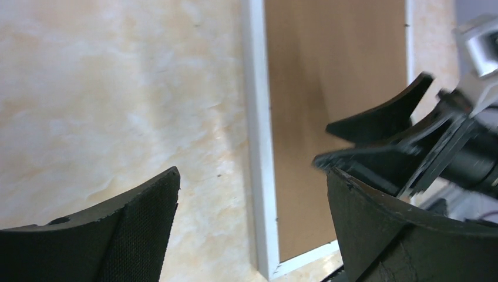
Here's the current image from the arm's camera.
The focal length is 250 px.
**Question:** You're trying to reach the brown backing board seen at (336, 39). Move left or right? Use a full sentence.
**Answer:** For alignment with the brown backing board, the direction of travel is right.

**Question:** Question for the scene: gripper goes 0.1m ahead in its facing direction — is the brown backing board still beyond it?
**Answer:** yes

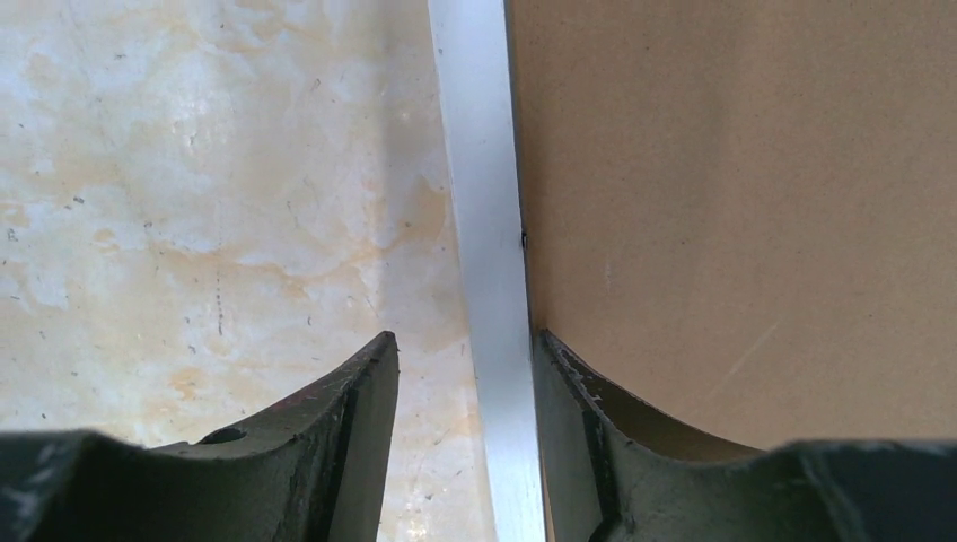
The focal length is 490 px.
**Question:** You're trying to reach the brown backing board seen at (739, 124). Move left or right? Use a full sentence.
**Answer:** For alignment with the brown backing board, the direction of travel is right.

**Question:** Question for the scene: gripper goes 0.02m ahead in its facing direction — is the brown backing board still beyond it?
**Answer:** yes

